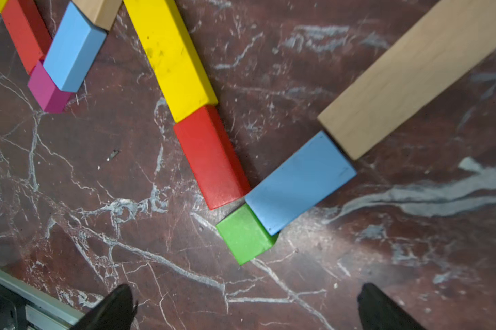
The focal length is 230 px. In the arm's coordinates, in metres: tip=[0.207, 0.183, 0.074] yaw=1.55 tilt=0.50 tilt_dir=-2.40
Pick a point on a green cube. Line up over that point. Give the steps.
Green cube: at (245, 231)
Going straight down, the gripper lands at: (275, 241)
Gap right in the picture: about -0.019 m
Gap up in the picture: about 0.004 m
Picture right, in the arm's axes = (cos(yaw), sin(yaw)) = (cos(1.55), sin(1.55)) = (0.021, 1.000)
Picture up, in the arm's axes = (-sin(yaw), cos(yaw)) = (-1.000, 0.021)
Move = gap right * picture right + gap up * picture up = -0.019 * (0.021, 1.000) + 0.004 * (-1.000, 0.021) = (-0.004, -0.019) m
New position = tip + move = (0.207, 0.183) + (-0.004, -0.019) = (0.203, 0.164) m
Distance to move = sqrt((-0.004)^2 + (-0.019)^2) = 0.019 m
Lined up before moving (within 0.02 m)? 0.019 < 0.02, so yes
